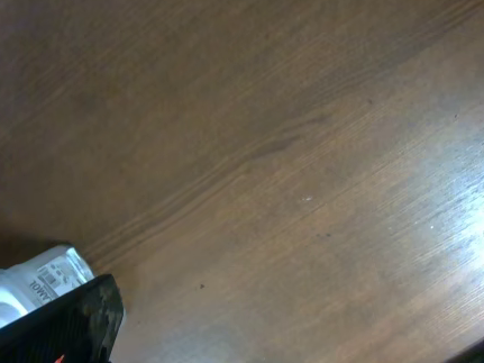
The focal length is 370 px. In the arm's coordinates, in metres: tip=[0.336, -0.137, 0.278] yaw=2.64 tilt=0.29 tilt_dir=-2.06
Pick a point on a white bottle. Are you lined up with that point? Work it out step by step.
White bottle: at (11, 291)
Going straight down, the gripper lands at: (299, 156)
Error right in the image ~ -0.242 m
Error up in the image ~ -0.104 m
Image right, in the arm's axes = (cos(yaw), sin(yaw)) = (cos(2.64), sin(2.64)) = (-0.877, 0.481)
Image up, in the arm's axes = (-sin(yaw), cos(yaw)) = (-0.481, -0.877)
Move = error right * image right + error up * image up = -0.242 * (-0.877, 0.481) + (-0.104) * (-0.481, -0.877) = (0.262, -0.025) m
Goal = tip + move = (0.336, -0.137) + (0.262, -0.025) = (0.598, -0.162) m
Length of the move = sqrt(0.262**2 + (-0.025)**2) = 0.263 m
Lined up (within 0.02 m)? 0.263 >= 0.02, so no
